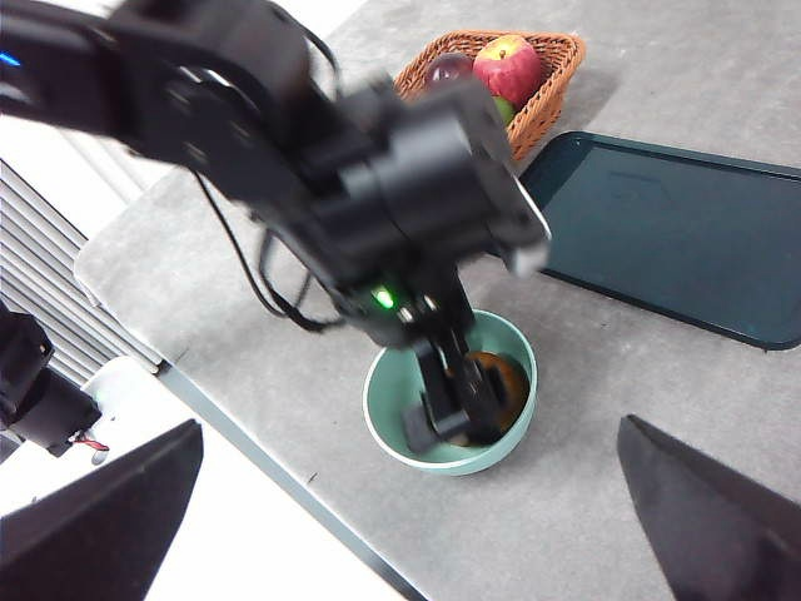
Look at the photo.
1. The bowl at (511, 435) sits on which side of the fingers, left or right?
right
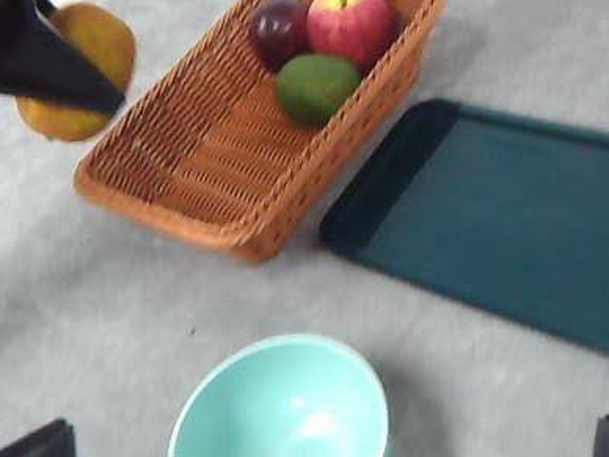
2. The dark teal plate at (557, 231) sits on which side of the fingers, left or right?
right
